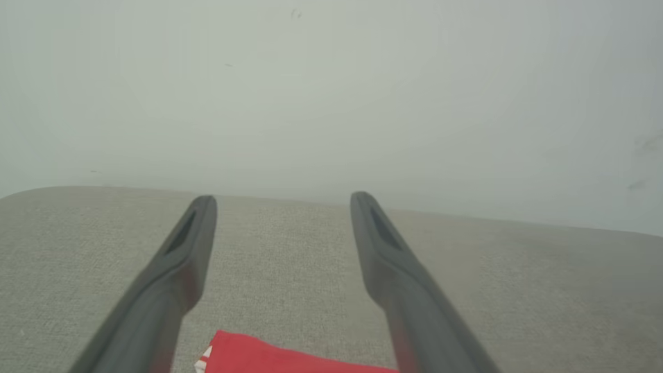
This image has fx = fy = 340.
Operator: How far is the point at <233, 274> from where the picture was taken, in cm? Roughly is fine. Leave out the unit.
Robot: 34
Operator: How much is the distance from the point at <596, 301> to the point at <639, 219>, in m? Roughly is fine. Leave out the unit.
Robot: 0.57
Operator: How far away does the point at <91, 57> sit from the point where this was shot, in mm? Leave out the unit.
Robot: 542
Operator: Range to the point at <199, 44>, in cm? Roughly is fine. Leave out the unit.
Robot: 55
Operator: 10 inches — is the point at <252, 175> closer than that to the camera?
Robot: No.
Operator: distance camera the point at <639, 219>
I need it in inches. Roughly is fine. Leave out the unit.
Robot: 31
